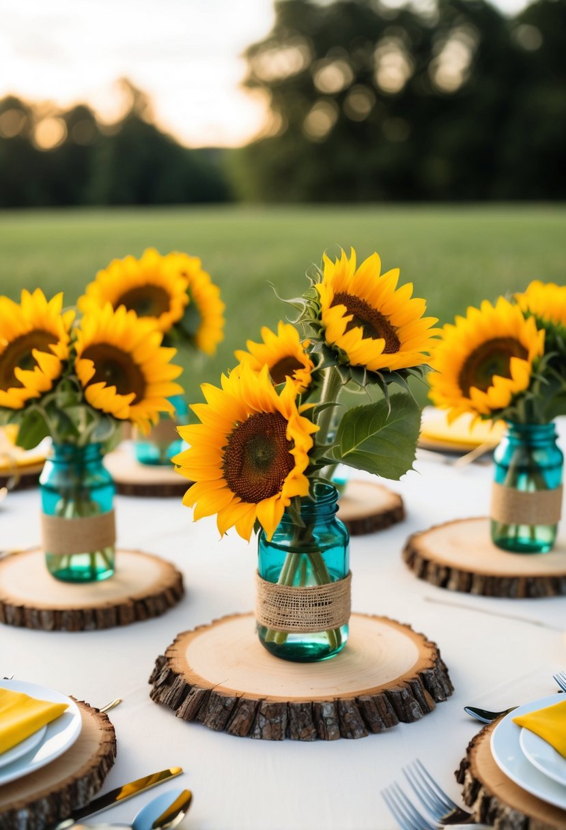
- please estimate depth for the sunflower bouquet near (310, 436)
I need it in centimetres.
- 103.2 centimeters
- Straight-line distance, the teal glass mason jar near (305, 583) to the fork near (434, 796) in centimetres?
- 20.2 centimeters
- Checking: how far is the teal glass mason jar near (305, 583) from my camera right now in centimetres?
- 108.0 centimeters
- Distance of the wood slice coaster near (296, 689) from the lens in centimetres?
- 105.1 centimeters
